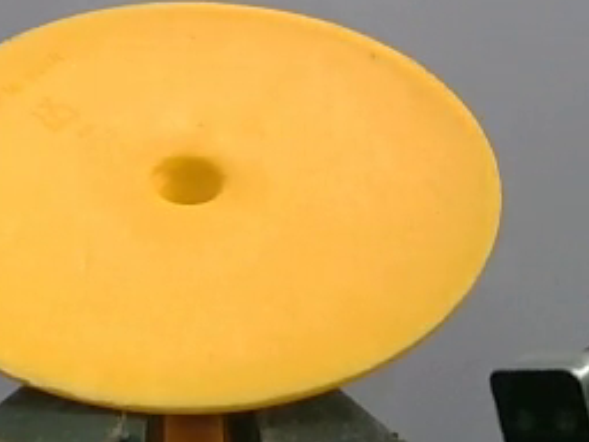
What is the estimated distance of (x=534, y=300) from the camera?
22.72 inches

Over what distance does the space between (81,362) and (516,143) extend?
19.20 inches

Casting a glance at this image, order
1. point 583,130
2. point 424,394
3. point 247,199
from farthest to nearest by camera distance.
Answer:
point 424,394, point 583,130, point 247,199

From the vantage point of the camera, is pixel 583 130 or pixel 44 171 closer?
pixel 44 171

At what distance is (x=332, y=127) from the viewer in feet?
0.381

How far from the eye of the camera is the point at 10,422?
0.279 ft

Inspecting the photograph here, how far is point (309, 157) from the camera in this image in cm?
11.2

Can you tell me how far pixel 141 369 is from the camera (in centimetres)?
9.0

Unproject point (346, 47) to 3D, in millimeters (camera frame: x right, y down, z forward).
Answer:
(7, -25, 129)

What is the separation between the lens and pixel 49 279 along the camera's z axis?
0.096m

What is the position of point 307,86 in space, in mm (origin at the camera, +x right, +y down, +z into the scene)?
(2, -18, 122)

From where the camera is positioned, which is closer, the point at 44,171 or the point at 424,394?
the point at 44,171

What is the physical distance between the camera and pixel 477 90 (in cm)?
53.9

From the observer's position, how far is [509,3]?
20.69 inches

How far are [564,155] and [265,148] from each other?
47.0 cm

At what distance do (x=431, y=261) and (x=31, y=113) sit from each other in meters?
0.054

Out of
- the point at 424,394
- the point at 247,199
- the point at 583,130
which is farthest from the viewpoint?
the point at 424,394

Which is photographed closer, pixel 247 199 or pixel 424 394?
pixel 247 199

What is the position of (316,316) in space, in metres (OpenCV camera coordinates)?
(0.002, 0.010, 0.096)

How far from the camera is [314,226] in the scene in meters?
0.104

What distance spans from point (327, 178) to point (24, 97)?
0.041 meters

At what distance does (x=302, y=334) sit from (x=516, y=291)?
50.1cm
